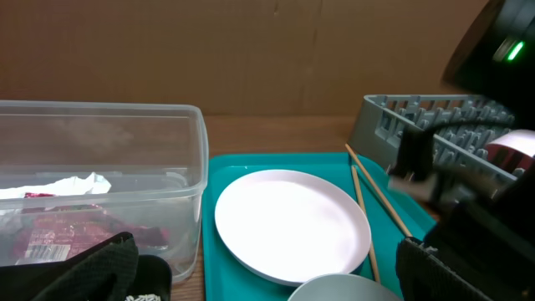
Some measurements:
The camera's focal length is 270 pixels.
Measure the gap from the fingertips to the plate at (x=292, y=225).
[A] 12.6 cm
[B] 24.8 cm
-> [B]
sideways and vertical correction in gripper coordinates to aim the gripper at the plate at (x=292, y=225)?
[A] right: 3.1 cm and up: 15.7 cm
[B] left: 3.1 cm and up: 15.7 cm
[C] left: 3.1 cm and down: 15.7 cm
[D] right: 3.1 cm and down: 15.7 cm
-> [D]
